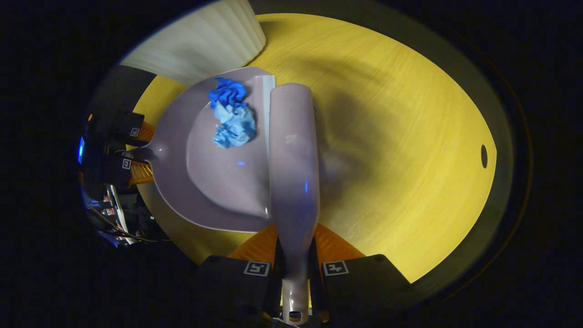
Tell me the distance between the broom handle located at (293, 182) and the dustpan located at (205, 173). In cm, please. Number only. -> 15.7
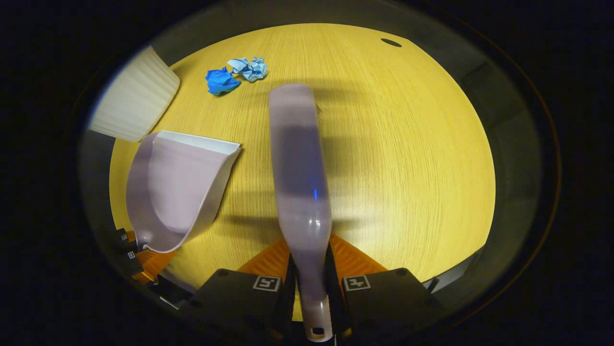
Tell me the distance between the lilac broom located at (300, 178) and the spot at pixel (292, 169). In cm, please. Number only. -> 0.9
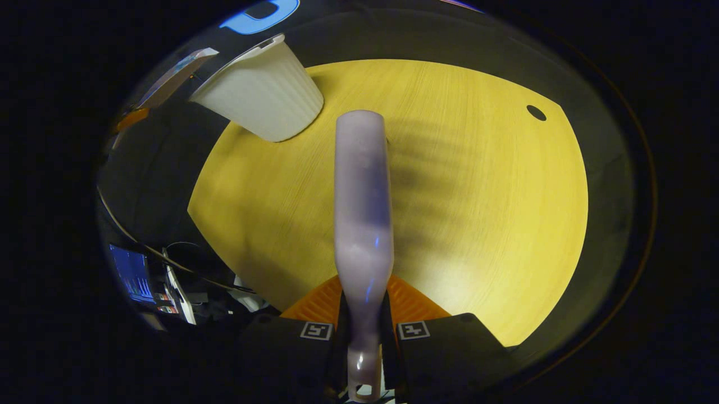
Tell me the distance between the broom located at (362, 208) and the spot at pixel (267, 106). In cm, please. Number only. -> 22.3
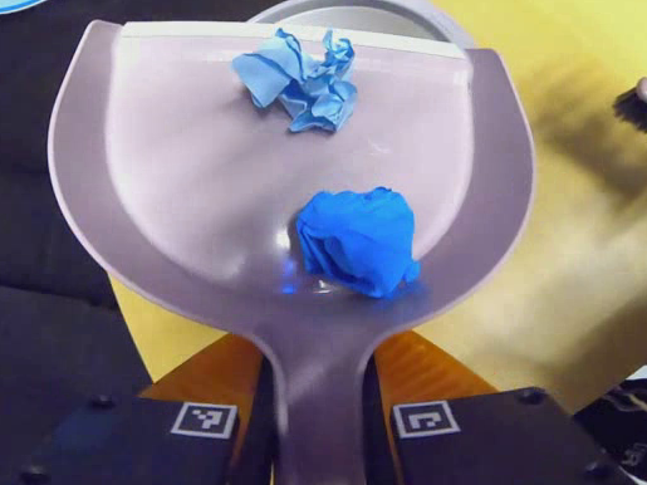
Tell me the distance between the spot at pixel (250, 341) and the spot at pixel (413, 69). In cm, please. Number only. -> 15.4
